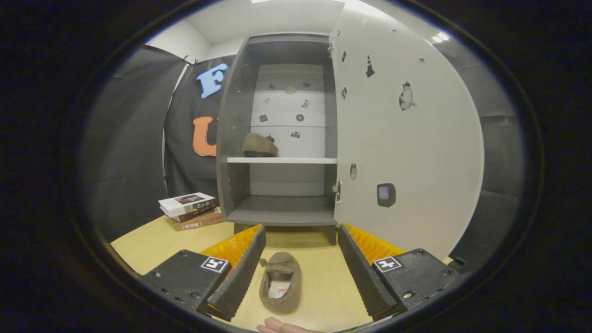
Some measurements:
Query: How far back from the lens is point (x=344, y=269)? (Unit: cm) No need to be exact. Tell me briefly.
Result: Measured from the camera, point (x=344, y=269) is 14 centimetres away.
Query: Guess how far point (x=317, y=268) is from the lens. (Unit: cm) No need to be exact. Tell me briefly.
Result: Along the camera's viewing axis, point (x=317, y=268) is 15 centimetres out.
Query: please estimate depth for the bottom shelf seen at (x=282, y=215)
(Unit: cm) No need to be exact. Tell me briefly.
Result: The distance from the camera to the bottom shelf seen at (x=282, y=215) is 20 centimetres.
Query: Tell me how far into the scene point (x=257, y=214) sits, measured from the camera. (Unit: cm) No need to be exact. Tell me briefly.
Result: The range from the camera to point (x=257, y=214) is 19 centimetres.
